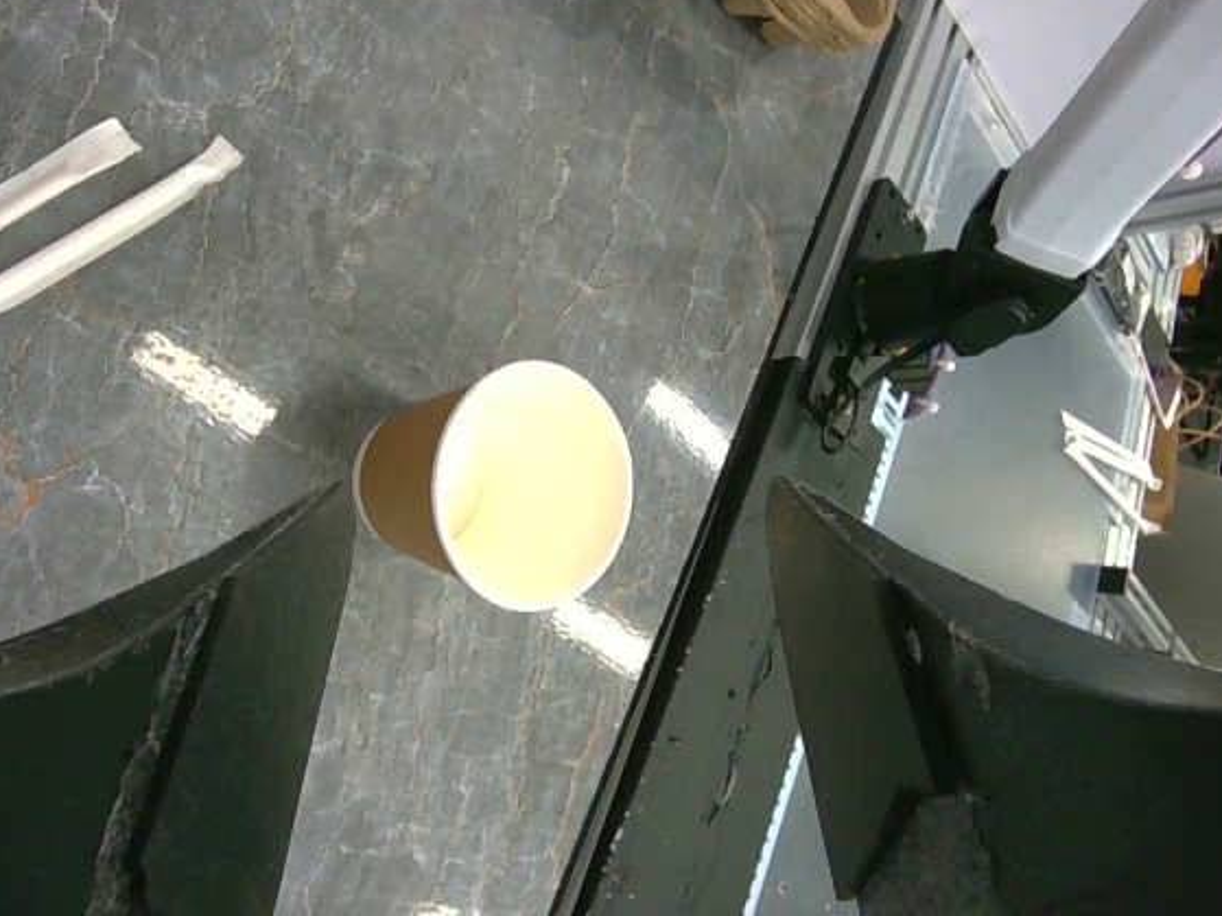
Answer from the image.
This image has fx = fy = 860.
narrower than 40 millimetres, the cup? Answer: No.
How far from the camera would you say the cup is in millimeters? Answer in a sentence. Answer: The range from the camera to the cup is 384 millimetres.
